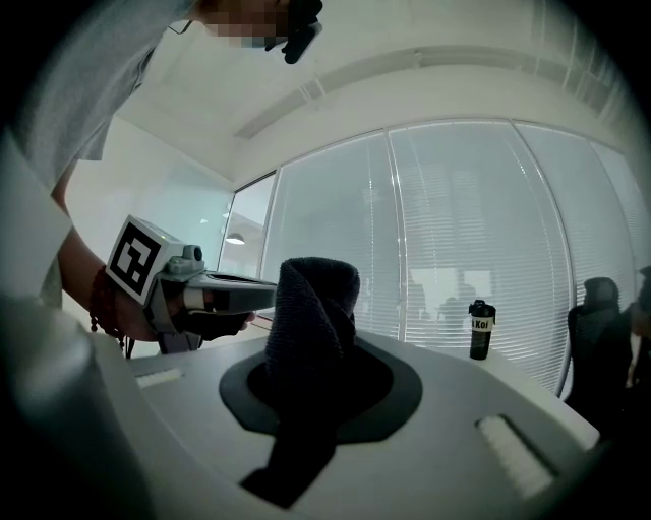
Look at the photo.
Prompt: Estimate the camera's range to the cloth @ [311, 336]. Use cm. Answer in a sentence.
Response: Looking through the camera, the cloth @ [311, 336] is about 6 cm away.

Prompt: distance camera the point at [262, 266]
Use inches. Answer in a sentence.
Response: Along the camera's viewing axis, the point at [262, 266] is 51 in out.

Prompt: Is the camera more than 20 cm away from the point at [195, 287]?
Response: No.

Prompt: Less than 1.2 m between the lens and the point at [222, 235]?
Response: No.

